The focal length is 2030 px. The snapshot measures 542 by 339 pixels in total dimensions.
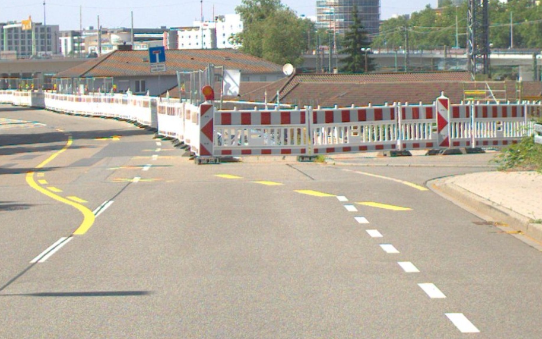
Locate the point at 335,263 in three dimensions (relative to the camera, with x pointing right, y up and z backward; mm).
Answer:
(561, -817, -17886)

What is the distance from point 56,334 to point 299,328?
1.55 metres

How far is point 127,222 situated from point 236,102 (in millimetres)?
24100

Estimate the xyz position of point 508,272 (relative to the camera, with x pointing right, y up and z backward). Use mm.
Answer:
(1962, -846, -16818)

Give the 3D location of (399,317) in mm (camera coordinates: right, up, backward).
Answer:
(863, -979, -13636)

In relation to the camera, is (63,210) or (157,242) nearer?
(157,242)

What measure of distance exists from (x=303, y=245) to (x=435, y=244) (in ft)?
4.25

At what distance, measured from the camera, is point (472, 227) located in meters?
22.0

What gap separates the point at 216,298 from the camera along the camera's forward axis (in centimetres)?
1488

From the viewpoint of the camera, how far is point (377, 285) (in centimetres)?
1587

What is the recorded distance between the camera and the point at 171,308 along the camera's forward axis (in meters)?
14.3

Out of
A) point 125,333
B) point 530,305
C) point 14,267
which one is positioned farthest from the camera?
point 14,267

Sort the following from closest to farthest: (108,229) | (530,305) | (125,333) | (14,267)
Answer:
(125,333), (530,305), (14,267), (108,229)

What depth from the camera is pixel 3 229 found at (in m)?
22.7

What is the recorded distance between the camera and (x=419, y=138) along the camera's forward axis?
4208cm

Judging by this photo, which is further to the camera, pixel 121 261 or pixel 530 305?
pixel 121 261

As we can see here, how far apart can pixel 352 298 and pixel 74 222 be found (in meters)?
9.09

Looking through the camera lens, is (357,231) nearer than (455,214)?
Yes

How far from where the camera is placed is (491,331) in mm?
12832

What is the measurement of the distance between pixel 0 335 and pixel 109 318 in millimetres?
1055

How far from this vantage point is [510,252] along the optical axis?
61.6 feet

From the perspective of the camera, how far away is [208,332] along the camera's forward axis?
12.8 m

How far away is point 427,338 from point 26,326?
2604 millimetres
